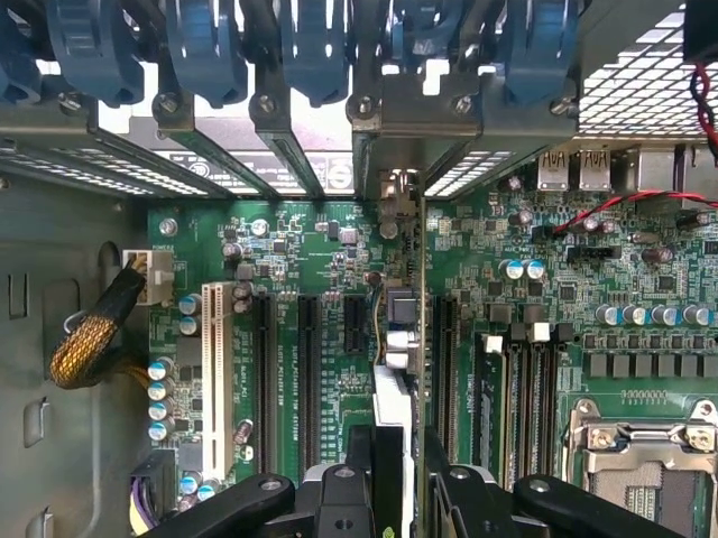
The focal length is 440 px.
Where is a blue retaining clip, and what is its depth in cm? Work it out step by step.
Pixel: (314, 45)
Edge pixels: (283, 54), (344, 50)
Size in pixels = √((344 − 283)² + (54 − 50)²) = 61 px
Real size ≈ 1.1 cm
Depth = focal length × real size / size in pixels = 440 × 1.1 / 61 = 7.9 cm
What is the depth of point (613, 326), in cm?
20.3
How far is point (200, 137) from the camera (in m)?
0.099
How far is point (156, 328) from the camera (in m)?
0.202
